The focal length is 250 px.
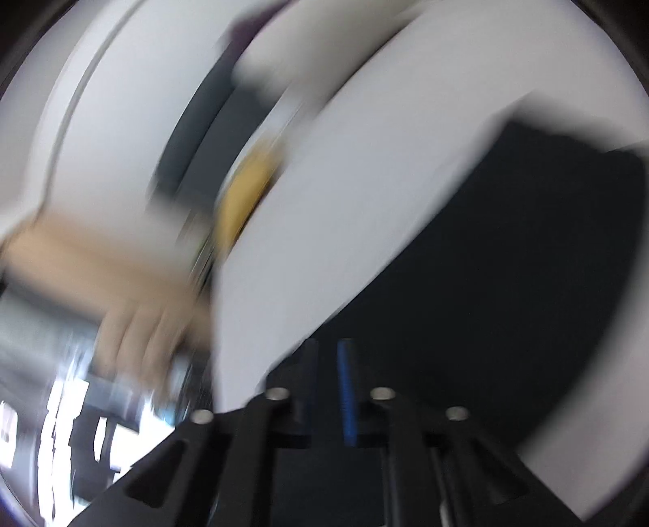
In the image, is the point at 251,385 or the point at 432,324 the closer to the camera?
the point at 432,324

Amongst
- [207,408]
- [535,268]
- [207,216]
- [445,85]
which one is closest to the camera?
[535,268]

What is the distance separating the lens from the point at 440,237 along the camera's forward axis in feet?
0.650

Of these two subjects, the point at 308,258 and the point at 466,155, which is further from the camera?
the point at 308,258

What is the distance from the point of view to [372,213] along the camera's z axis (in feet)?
0.984

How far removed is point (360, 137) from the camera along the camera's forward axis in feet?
1.340

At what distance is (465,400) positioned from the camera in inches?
5.09

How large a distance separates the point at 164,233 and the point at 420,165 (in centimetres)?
215.4

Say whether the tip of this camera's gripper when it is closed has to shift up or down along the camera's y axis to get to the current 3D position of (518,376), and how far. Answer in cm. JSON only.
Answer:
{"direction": "down", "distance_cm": 2.2}

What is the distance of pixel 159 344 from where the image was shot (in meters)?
1.145

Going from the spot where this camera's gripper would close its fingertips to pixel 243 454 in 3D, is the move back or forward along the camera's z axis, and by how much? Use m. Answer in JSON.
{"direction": "back", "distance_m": 0.077}

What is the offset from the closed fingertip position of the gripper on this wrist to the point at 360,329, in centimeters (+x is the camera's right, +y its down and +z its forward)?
(3.3, 1.3, 10.5)

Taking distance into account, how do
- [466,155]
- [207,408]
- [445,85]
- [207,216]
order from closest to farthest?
[466,155]
[445,85]
[207,408]
[207,216]

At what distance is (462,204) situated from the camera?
0.617 feet

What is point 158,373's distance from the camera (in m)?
1.050

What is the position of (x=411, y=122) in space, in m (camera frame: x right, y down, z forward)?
(0.125, -0.225, 0.296)

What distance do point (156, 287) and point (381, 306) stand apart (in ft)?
6.667

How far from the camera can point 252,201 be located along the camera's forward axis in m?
0.876

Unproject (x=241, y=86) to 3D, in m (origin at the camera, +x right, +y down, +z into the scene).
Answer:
(-0.582, -1.343, 1.308)

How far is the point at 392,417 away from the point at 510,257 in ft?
0.460

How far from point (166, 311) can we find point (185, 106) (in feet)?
5.019

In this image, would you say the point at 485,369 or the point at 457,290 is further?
the point at 457,290

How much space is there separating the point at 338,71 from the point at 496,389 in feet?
2.879

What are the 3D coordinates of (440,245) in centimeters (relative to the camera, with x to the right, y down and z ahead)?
(9.8, -2.8, 19.5)

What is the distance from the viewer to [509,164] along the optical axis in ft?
0.502

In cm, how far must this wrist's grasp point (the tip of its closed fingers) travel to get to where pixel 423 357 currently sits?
8.5

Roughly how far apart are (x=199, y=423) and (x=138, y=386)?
1.410m
